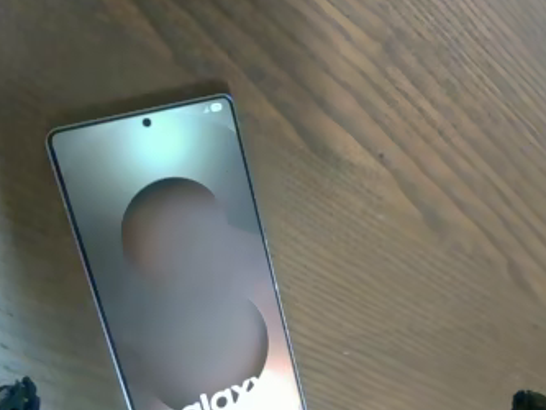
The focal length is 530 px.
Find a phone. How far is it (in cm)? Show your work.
Position in the image: (151, 164)
Edges: (100, 316), (270, 268)
Size in pixels = sqrt((270 - 100)**2 + (316 - 268)**2) = 177 px
Actual size ~ 7.5 cm
Distance = focal length * actual size / size in pixels = 530 * 7.5 / 177 = 22.5 cm
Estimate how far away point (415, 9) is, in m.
0.29
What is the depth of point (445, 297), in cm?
31.4
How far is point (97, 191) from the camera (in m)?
0.20
